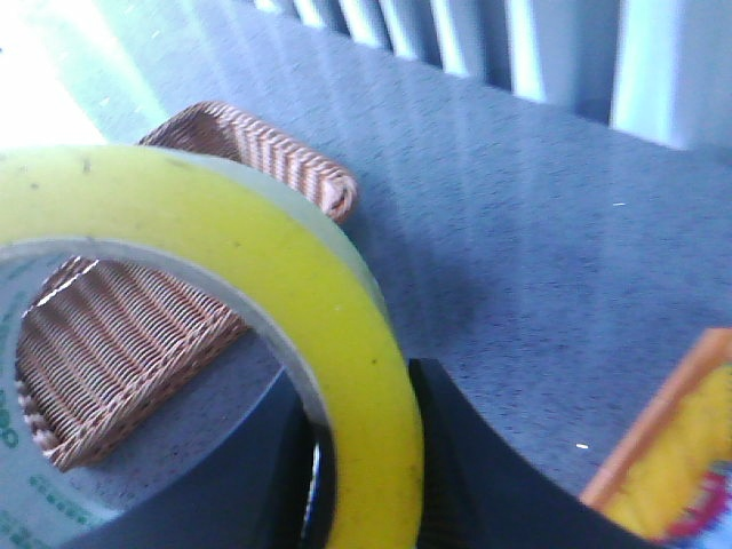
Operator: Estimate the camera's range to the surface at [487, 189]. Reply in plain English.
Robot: The camera is 20.5 inches from the surface at [487, 189].
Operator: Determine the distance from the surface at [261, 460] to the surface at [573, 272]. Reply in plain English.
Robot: Close to 16.4 inches.
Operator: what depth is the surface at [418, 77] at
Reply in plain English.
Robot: The depth is 25.1 inches.
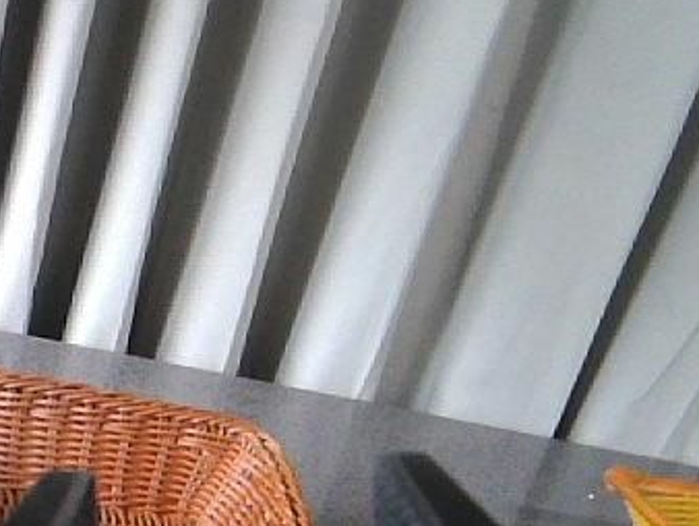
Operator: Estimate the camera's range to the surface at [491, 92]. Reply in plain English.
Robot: The camera is 31.6 inches from the surface at [491, 92].
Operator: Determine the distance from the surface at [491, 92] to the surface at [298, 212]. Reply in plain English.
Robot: Close to 7.0 inches.
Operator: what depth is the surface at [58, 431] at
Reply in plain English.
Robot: The depth is 22.2 inches.
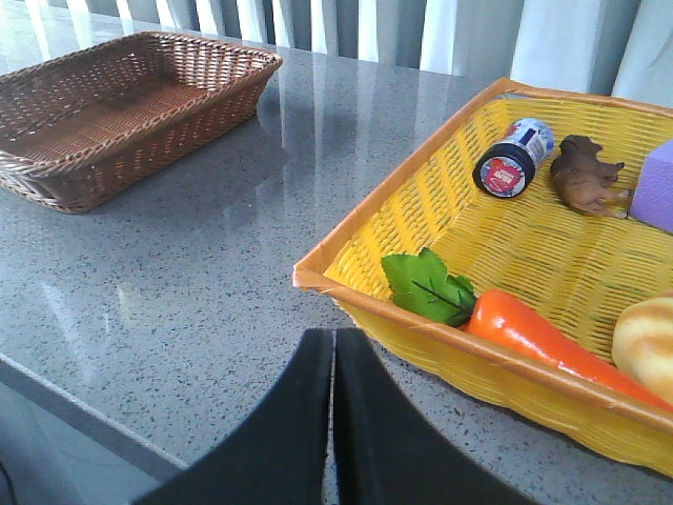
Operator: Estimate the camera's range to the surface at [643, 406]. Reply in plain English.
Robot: The camera is 8.7 inches from the surface at [643, 406].
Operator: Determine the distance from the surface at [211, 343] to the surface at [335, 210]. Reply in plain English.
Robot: Close to 7.3 inches.
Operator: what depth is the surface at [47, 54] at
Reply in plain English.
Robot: The depth is 33.7 inches.
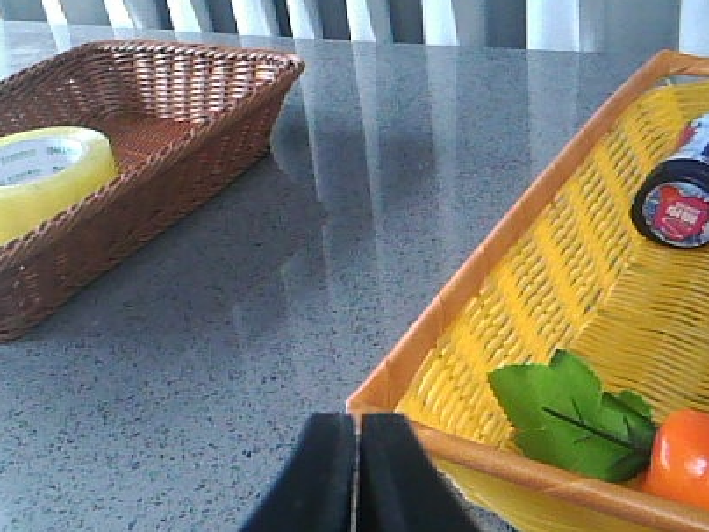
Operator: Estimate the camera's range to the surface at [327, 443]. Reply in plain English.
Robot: The camera is 4.0 inches from the surface at [327, 443].
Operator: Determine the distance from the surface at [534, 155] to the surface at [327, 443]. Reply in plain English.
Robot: Close to 21.8 inches.
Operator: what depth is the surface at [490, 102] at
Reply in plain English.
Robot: The depth is 28.5 inches.
